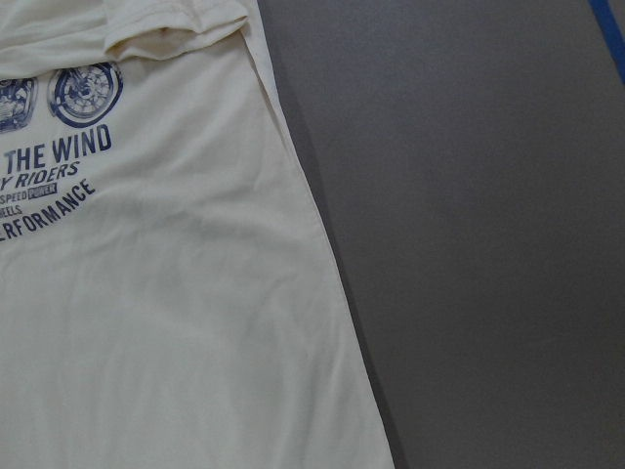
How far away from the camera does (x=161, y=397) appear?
0.840 feet

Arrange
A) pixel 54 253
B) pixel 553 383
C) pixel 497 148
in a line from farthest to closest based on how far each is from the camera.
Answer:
pixel 54 253
pixel 497 148
pixel 553 383

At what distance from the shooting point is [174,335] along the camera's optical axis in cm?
26.1

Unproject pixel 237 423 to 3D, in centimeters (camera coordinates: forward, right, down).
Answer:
(24.9, -4.2, 10.5)

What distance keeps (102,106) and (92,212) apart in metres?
0.070

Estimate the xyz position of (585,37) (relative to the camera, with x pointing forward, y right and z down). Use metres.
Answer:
(0.262, 0.158, -0.114)

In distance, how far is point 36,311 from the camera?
0.273 metres

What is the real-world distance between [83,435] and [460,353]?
0.712 feet

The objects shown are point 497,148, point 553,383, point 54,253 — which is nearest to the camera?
point 553,383

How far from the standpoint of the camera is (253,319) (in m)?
0.257

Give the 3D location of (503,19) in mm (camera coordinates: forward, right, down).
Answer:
(270, 114, -128)

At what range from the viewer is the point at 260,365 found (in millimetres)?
252

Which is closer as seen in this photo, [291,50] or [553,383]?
[553,383]

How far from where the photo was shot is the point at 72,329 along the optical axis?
26.9 cm

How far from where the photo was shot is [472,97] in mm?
264

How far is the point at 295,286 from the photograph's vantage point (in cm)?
25.7

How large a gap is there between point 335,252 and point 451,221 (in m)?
0.068

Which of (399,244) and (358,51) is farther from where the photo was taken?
(358,51)

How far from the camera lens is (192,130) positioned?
11.13 inches

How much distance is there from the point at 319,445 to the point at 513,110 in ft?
0.708

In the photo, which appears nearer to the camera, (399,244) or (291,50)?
(399,244)

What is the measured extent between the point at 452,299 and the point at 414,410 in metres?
0.063

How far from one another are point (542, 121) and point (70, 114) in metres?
0.291
